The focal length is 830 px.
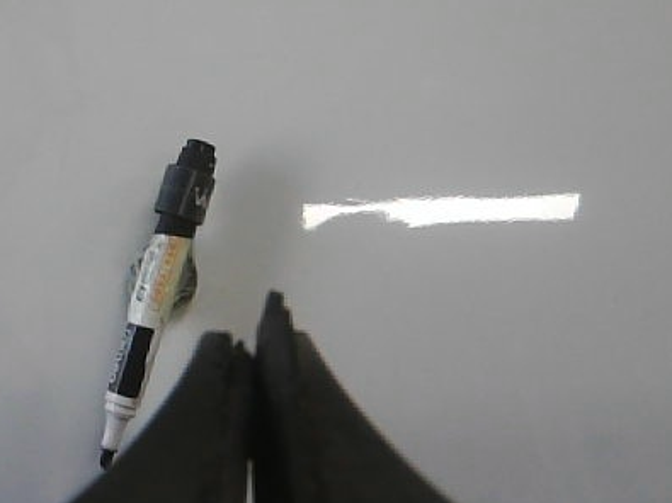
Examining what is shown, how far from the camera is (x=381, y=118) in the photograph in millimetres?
377

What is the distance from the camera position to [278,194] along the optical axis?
0.37 metres

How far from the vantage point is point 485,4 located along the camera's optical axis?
38.5 cm

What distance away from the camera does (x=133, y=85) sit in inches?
14.43

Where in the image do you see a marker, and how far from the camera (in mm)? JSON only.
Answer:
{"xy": [157, 299], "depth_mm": 344}

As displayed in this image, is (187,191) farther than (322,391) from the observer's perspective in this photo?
Yes

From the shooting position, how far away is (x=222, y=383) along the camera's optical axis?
106mm

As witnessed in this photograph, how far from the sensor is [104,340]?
359 mm

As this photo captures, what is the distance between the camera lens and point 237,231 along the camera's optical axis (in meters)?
0.37

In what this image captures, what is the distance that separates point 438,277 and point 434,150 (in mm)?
57

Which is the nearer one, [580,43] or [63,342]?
[63,342]

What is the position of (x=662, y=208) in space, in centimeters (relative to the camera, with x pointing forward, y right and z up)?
(38.4, 14.3, 2.0)

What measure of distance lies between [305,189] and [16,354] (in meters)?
0.14

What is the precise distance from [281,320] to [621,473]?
29.9cm

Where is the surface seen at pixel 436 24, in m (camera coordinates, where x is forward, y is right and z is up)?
(0.382, 0.046, 0.104)

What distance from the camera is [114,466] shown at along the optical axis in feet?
0.27

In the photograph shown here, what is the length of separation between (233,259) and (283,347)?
0.26 m
